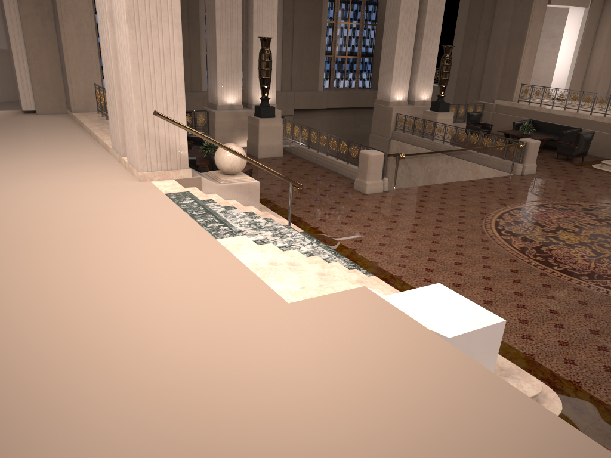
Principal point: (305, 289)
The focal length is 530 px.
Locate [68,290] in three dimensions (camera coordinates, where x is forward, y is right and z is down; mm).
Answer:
(4264, -1919, 7)

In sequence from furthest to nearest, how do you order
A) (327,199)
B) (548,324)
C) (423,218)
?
(327,199) → (423,218) → (548,324)

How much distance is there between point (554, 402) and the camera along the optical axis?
4.82m

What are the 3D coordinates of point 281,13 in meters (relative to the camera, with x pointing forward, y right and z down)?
(20.57, -0.95, -10.80)

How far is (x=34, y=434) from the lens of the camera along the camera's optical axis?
277 cm

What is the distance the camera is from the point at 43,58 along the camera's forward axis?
11.6 m

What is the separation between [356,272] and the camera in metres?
6.49

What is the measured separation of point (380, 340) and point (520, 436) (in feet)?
3.85

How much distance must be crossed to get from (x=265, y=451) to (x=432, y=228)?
707cm

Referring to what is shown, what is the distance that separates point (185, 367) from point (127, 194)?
158 inches

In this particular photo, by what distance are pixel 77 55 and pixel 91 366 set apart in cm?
1025

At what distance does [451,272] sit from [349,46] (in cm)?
1901

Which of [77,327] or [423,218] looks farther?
[423,218]

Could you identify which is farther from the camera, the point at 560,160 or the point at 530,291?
the point at 560,160

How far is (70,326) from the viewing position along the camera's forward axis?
376 cm

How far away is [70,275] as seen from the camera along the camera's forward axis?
14.8 feet

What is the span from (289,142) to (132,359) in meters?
11.6

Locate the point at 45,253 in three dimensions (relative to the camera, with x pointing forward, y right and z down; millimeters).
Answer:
(4914, -2429, -338)

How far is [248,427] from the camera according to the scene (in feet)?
9.51

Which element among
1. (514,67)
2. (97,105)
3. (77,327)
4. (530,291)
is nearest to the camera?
(77,327)

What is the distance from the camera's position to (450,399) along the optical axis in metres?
3.21

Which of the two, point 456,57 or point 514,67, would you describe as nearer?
point 514,67

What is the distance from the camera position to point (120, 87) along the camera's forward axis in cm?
730
